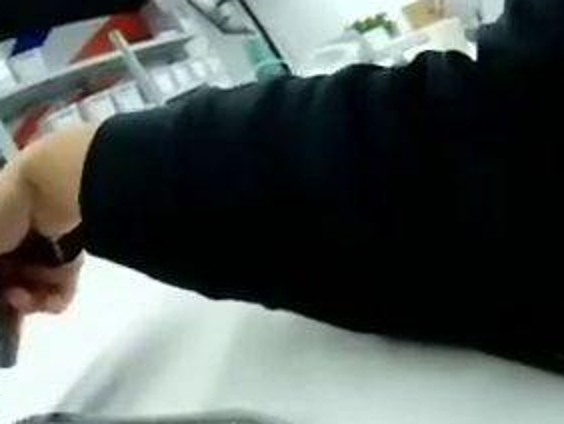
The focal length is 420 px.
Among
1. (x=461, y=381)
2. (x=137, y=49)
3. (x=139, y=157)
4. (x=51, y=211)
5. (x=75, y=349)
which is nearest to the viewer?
(x=461, y=381)

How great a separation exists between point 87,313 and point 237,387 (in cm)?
36.1

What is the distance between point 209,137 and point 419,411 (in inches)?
5.35

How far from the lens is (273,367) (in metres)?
0.199

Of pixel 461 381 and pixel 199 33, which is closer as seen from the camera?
pixel 461 381

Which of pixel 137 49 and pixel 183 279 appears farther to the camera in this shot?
pixel 137 49

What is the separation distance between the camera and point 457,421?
118mm

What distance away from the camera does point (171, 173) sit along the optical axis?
18.1 centimetres

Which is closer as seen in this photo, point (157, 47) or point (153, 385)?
point (153, 385)

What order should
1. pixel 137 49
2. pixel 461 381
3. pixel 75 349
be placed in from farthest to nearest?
pixel 137 49 > pixel 75 349 > pixel 461 381

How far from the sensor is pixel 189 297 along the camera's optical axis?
1.132 feet

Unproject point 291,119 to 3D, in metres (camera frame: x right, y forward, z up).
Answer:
(0.003, 0.164, 0.037)

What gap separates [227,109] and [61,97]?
362.1cm

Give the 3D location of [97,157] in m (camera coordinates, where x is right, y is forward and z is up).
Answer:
(-0.092, 0.198, 0.031)

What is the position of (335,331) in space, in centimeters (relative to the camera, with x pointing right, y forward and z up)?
(2.6, 20.1, -5.8)

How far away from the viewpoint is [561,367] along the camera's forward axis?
113mm

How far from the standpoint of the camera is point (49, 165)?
0.221 metres

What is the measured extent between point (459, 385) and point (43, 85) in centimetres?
318.6

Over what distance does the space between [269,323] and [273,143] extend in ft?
0.387

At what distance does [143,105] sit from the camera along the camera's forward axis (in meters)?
3.430

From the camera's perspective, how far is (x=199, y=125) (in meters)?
0.181

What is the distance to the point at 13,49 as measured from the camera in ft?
10.347

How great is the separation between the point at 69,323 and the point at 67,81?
3032 mm
